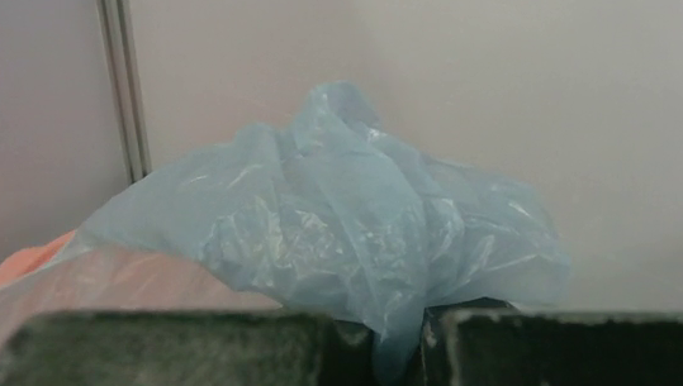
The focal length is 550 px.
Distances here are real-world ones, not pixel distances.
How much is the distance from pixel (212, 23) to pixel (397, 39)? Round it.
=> 28 centimeters
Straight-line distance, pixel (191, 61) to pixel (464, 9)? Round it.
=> 42 centimeters
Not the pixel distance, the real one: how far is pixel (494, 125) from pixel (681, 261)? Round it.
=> 24 centimeters
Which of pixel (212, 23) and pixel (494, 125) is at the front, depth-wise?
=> Pixel (494, 125)
